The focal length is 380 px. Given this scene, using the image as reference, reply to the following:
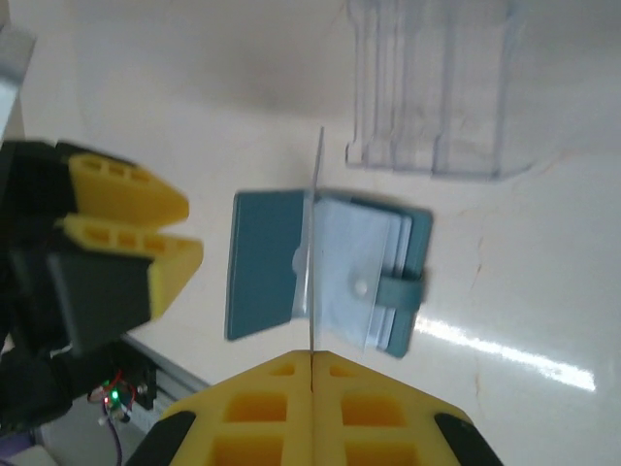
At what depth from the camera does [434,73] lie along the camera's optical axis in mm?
223

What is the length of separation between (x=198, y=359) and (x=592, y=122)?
0.395 m

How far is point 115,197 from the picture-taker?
0.200m

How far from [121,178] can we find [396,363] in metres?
0.214

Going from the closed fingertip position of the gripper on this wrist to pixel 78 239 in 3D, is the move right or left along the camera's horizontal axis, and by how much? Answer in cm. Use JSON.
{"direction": "left", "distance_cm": 9.1}

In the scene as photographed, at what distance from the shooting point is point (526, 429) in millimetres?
226

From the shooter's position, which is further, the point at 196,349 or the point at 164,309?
the point at 196,349

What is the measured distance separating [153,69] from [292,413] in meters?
0.394

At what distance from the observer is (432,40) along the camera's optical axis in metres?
0.221

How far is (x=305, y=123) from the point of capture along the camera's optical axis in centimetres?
28.2

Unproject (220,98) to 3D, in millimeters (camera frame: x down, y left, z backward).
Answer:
(-116, 76, -328)

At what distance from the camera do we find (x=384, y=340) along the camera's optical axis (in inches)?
10.39

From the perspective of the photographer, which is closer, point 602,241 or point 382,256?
point 602,241

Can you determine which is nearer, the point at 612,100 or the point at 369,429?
the point at 369,429

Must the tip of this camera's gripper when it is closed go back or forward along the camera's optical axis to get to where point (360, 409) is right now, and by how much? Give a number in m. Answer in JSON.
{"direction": "back", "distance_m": 0.022}

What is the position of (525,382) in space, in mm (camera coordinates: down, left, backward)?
(88, -128, -222)

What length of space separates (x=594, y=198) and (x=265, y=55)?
0.776ft

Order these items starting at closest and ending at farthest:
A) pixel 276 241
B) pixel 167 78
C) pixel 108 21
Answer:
1. pixel 276 241
2. pixel 167 78
3. pixel 108 21

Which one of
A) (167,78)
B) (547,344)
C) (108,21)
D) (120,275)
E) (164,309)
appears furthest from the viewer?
(108,21)

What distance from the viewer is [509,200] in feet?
0.694

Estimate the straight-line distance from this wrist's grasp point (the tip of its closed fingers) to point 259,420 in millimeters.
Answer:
24

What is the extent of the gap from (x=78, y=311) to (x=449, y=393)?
224 millimetres

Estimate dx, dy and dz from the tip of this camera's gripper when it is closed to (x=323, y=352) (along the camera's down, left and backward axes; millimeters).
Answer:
(-6, -2, 5)

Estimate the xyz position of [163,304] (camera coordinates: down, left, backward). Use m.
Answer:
(0.032, 0.066, -0.174)

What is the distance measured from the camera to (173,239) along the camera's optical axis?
17.9cm

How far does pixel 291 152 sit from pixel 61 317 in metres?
0.189

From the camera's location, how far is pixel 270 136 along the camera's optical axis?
303 mm
